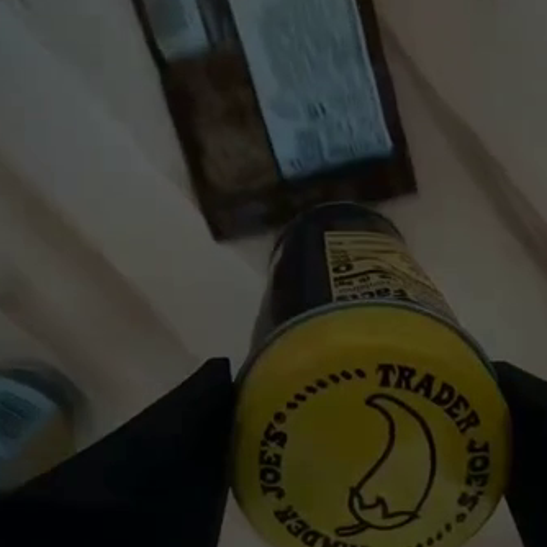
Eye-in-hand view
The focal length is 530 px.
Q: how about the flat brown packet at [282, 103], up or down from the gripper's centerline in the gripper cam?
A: up
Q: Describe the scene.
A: A dim wrist-camera view shows a container with a yellow Trader Joe's lid between two black gripper fingers. Beyond it, a flat brown packet with a pale label lies on a light, wood-like surface. Another blurry, partly visible item with a pale label is at the left edge.
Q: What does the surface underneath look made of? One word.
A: Wood
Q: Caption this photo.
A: A Trader Joe's container with a yellow lid sits between dark gripper fingers above a pale surface.
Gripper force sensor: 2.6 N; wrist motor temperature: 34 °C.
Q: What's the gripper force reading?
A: 2.6 N
